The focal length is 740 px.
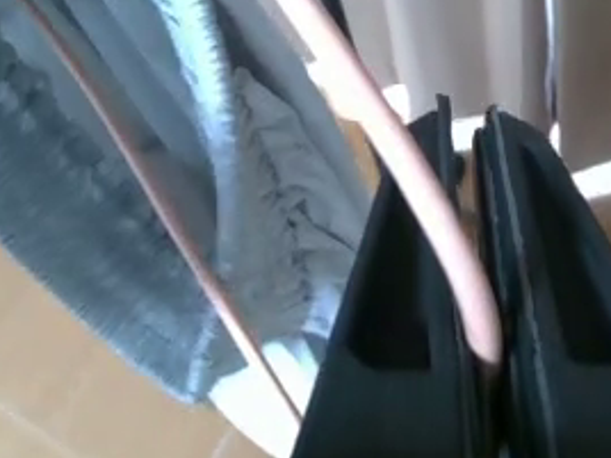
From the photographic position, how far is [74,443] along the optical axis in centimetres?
132.3

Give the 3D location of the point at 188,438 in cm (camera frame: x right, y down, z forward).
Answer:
(-18.0, 33.2, 125.6)

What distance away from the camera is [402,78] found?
126.5 centimetres

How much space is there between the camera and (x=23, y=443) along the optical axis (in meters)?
1.36

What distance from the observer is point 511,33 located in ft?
3.36

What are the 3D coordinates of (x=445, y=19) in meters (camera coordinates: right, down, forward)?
(0.205, -0.306, 1.047)

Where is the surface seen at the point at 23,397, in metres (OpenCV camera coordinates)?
(-0.479, 0.288, 1.395)

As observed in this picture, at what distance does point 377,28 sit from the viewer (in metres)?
1.21

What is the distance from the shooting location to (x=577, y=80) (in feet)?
3.47

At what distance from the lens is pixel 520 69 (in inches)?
43.16

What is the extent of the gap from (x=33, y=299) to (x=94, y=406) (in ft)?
0.88

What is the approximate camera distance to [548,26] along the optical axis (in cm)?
98.9

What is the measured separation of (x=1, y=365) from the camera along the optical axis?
1.44 meters
